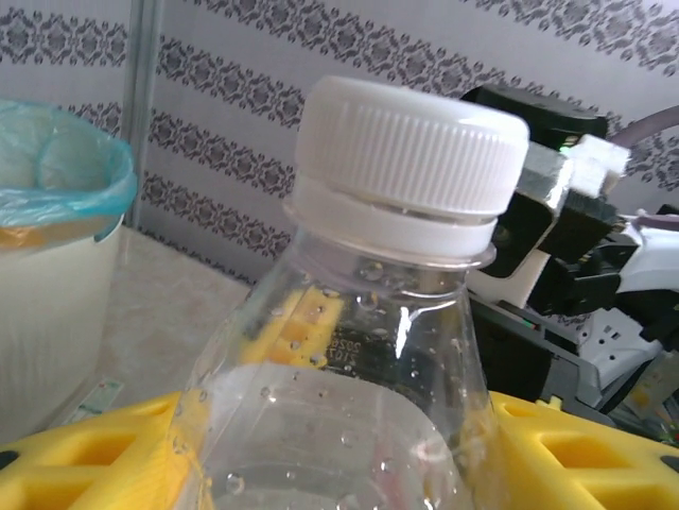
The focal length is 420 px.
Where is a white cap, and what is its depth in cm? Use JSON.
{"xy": [408, 174], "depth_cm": 6.2}
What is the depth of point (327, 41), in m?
0.672
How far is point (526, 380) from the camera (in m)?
0.155
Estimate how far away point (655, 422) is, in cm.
91.0
